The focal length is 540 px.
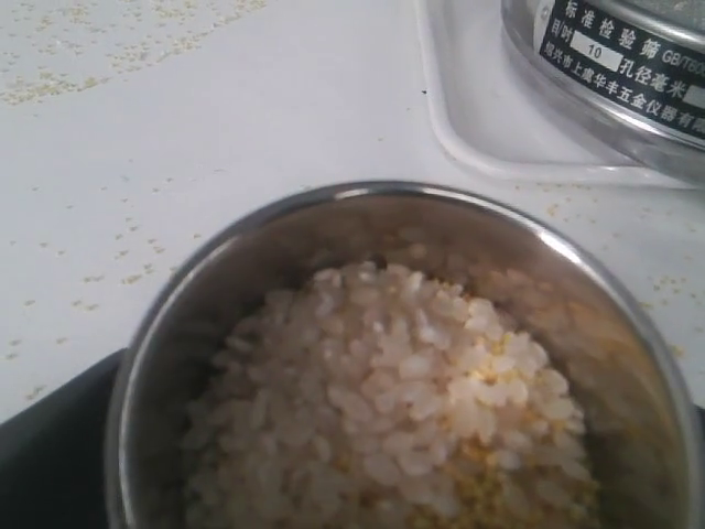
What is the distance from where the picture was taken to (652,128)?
7.14 inches

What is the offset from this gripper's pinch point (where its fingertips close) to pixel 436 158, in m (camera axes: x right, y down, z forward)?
(0.031, -0.063, 0.087)

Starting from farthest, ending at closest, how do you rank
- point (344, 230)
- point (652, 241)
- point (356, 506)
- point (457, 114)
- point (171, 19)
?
point (171, 19) → point (457, 114) → point (652, 241) → point (344, 230) → point (356, 506)

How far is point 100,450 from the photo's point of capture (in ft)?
0.32

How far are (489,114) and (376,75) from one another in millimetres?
53

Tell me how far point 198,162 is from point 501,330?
0.14m

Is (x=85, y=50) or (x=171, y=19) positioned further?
(x=171, y=19)

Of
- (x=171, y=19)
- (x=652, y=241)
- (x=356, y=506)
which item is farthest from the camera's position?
(x=171, y=19)

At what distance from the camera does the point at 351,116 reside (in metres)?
0.22

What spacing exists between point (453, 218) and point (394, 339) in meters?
0.02

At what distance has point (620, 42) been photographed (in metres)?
0.18

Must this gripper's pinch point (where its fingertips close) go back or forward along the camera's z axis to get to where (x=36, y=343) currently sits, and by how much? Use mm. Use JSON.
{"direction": "forward", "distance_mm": 27}

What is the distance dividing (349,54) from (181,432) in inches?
8.05

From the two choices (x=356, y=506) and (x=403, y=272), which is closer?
(x=356, y=506)

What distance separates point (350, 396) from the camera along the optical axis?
0.08 meters

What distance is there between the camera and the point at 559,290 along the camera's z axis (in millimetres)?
85

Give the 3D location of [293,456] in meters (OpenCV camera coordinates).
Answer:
(-0.008, 0.031, 0.077)

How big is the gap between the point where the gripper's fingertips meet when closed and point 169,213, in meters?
0.10

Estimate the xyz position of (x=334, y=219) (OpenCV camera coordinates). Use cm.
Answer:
(-0.3, -0.4, 9.1)

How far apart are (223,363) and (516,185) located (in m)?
0.14

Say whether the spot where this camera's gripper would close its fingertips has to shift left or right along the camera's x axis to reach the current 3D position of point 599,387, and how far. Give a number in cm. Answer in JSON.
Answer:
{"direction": "right", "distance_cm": 3.8}

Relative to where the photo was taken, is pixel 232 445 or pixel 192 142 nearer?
pixel 232 445

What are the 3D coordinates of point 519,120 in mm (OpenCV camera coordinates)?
(69, -49, 223)

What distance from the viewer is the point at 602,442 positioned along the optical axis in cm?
8.8

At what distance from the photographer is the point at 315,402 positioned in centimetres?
8.2

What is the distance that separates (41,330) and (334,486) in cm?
11.1

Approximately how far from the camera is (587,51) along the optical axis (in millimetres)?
189
